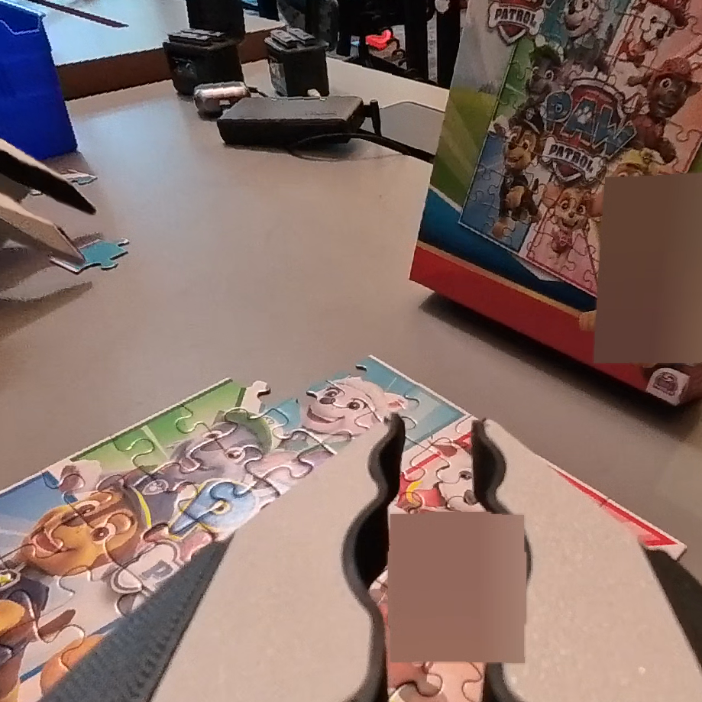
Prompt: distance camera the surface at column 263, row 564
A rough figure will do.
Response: 9 cm.

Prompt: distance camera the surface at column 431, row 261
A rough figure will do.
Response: 38 cm.

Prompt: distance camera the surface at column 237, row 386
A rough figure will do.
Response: 34 cm.

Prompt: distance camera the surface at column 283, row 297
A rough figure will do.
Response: 41 cm.

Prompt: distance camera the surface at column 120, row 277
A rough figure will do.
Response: 45 cm.

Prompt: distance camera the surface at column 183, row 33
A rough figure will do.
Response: 78 cm.

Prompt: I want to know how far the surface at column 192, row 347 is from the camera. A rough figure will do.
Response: 38 cm.

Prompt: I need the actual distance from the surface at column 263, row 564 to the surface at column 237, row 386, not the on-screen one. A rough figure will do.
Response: 26 cm.

